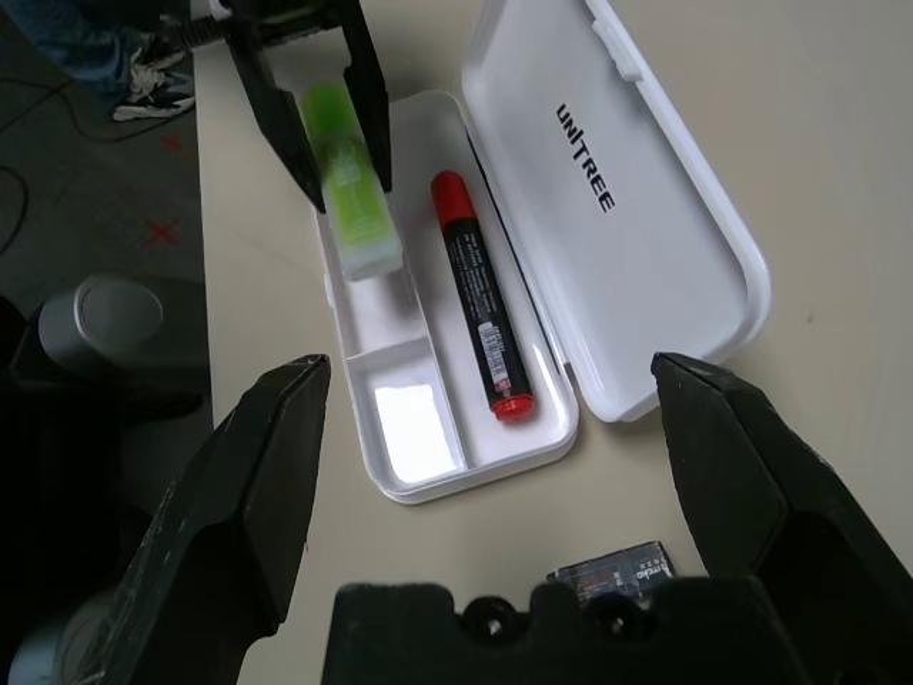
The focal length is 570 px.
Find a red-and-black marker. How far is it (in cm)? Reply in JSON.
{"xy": [502, 370], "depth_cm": 22.0}
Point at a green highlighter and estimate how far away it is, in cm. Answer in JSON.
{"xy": [368, 246], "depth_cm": 21.7}
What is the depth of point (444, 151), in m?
0.28
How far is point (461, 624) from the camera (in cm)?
5.8
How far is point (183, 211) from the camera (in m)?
1.33
